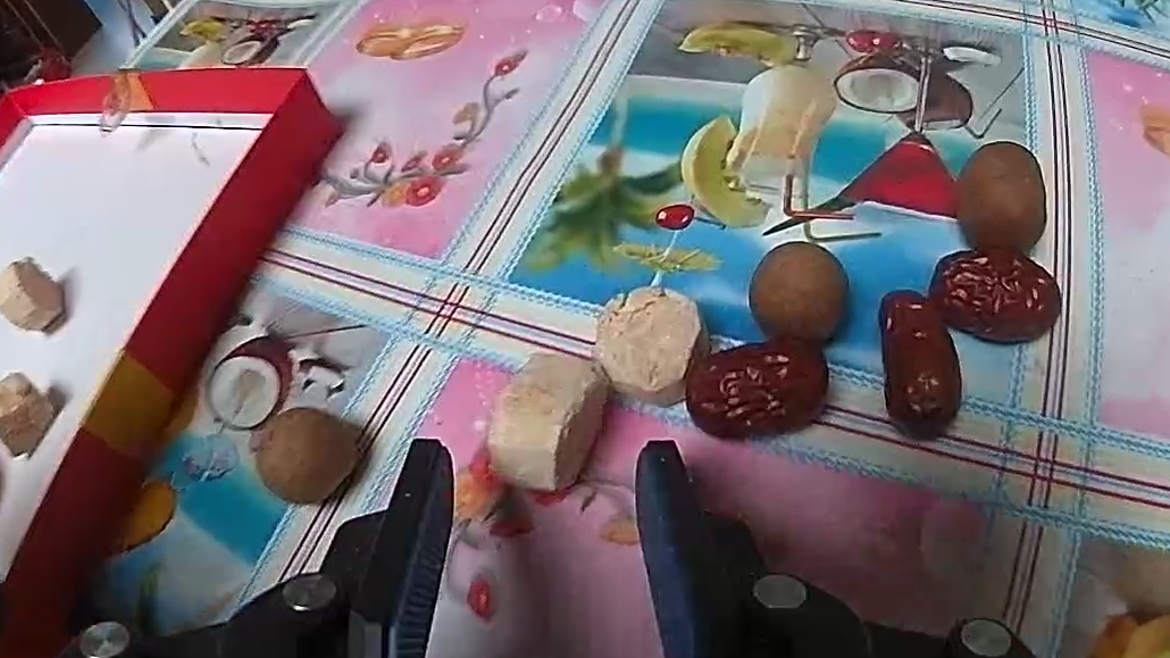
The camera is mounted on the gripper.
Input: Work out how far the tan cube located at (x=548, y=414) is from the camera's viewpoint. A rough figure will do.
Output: 13 cm
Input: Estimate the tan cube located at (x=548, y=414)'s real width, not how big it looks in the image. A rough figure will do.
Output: 2 cm
